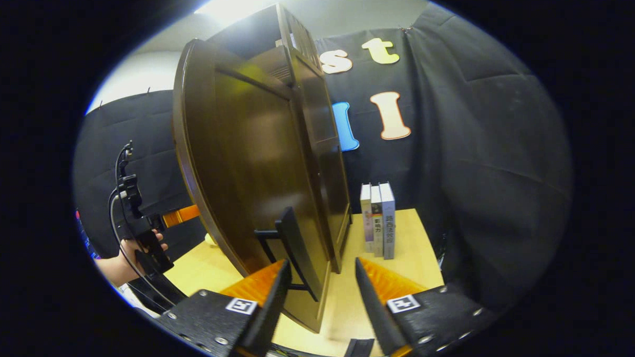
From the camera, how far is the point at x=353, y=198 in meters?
Around 0.919 m.
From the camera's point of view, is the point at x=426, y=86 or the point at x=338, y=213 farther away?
The point at x=426, y=86.
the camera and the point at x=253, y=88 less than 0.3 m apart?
Yes.
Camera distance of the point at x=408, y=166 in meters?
Around 0.806 m.
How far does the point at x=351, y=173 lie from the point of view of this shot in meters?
Around 0.896 m.
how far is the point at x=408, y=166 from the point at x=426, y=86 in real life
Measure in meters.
Around 0.504 m.
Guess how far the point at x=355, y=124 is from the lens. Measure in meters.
Around 0.824 m.
